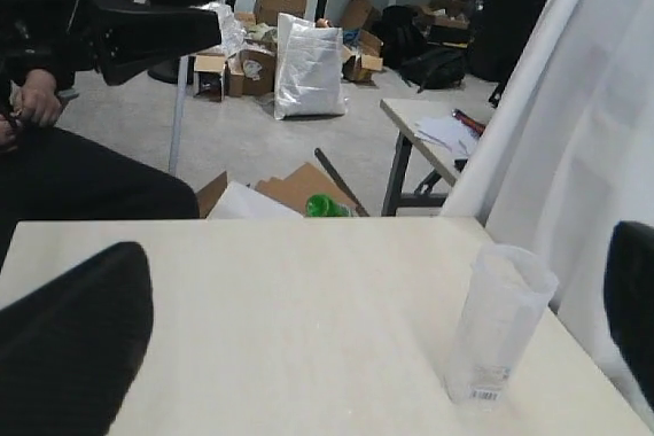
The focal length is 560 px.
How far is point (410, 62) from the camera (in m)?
4.48
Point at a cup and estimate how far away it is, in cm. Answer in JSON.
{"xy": [512, 289], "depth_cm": 55.9}
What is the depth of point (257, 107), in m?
3.33
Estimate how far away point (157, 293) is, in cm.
68.3
